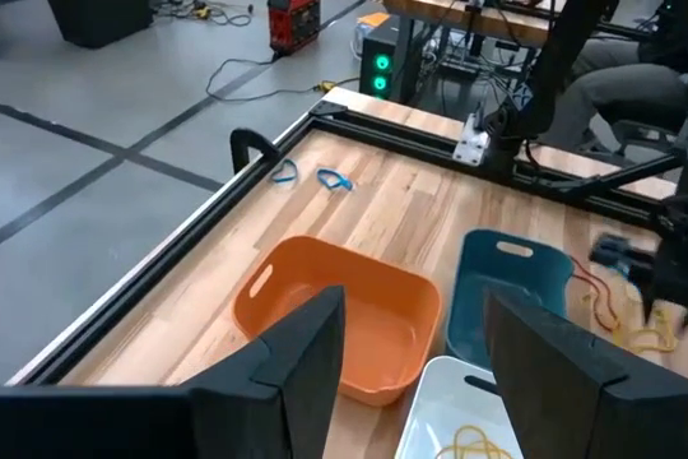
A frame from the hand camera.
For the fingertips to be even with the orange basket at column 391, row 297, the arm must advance 360 mm.
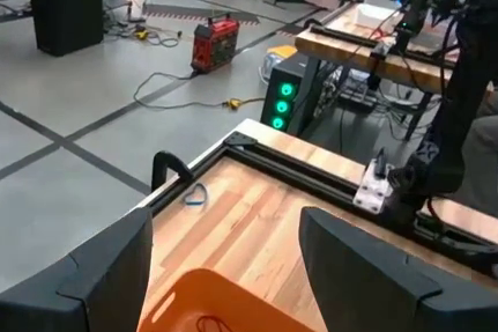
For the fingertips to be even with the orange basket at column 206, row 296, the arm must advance 320 mm.
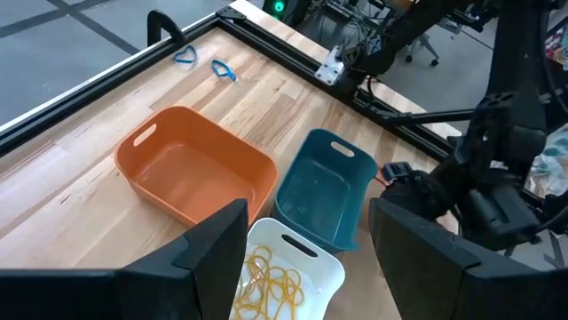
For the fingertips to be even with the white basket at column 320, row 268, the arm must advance 240 mm.
